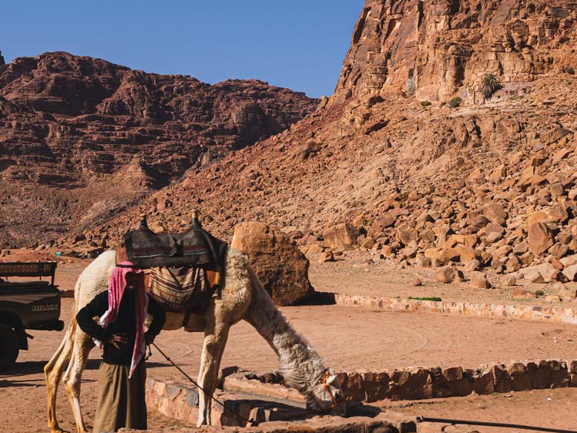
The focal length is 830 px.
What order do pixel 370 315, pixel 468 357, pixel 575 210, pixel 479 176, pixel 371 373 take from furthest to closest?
1. pixel 479 176
2. pixel 575 210
3. pixel 370 315
4. pixel 468 357
5. pixel 371 373

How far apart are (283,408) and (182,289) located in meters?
1.39

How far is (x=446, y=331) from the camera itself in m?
16.9

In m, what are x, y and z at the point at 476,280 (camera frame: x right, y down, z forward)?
(6.15, 2.09, 26.82)

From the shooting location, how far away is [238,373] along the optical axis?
30.2ft

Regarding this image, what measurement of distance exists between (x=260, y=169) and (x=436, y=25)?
19880 mm

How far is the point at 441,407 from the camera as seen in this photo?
9104mm

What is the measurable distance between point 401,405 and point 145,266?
3732 millimetres

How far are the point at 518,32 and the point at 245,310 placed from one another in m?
62.7

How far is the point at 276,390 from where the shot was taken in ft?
27.4

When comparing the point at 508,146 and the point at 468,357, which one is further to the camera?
the point at 508,146

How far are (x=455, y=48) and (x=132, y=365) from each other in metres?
63.8

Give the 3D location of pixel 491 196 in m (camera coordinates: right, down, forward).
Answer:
(9.63, -0.91, 39.07)

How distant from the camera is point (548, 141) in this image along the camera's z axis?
4509 cm

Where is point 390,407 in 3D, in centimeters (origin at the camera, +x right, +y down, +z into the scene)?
(112, 210, 899)

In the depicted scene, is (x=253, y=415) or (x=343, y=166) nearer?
(x=253, y=415)

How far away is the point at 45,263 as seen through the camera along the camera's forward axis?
1242cm

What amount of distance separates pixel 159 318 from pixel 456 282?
2280 centimetres

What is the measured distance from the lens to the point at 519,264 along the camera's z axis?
28.7m

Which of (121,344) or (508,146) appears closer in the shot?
(121,344)

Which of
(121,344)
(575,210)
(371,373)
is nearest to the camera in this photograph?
(121,344)

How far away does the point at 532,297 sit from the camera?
23492mm

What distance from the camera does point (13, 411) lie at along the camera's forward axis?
28.5 ft
